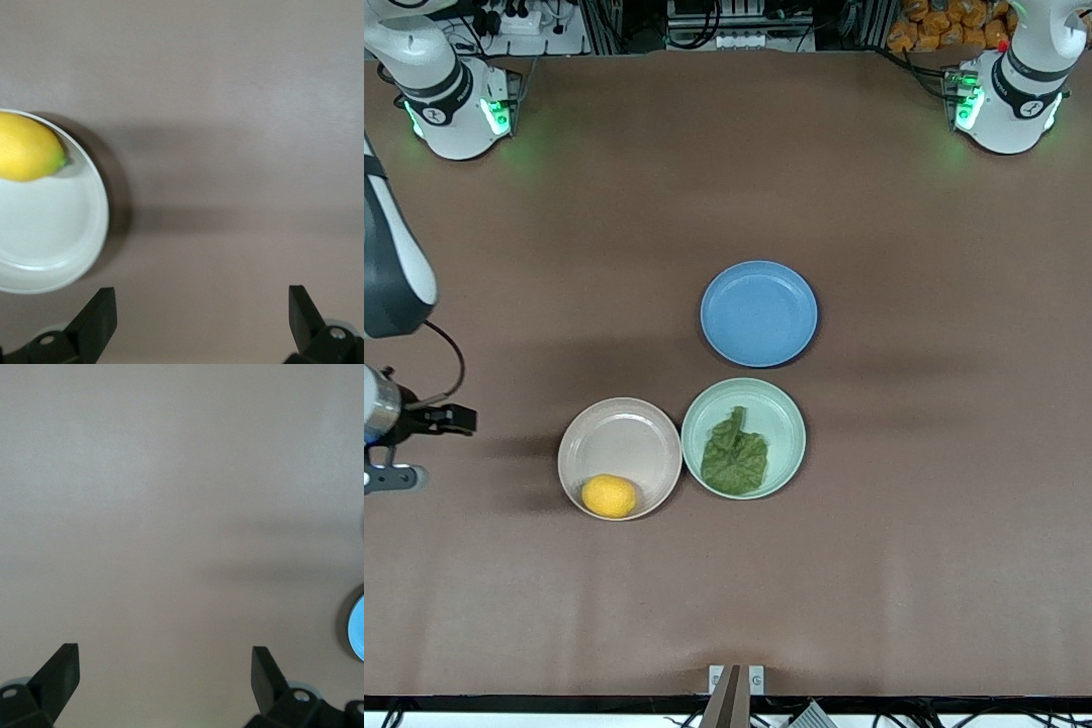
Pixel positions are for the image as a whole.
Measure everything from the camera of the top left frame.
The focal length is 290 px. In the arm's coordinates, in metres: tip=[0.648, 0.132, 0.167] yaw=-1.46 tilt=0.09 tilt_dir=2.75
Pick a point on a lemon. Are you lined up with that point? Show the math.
Lemon: at (16, 146)
Spot straight below the gripper: (217, 206)
Gap right in the image ≈ -0.181 m
Gap up in the image ≈ 0.074 m
Image right, in the arm's axes = (cos(yaw), sin(yaw)) = (cos(-1.46), sin(-1.46)) = (0.111, -0.994)
Image up, in the arm's axes = (-sin(yaw), cos(yaw)) = (0.994, 0.111)
Move = gap right × image right + gap up × image up = -0.181 × (0.111, -0.994) + 0.074 × (0.994, 0.111) = (0.053, 0.188) m
Target = tip + move = (0.648, 0.132) + (0.053, 0.188) = (0.701, 0.320) m
Length of the move = √(0.053² + 0.188²) = 0.195 m
Lined up (within 0.02 m)? 0.195 ≥ 0.02, so no
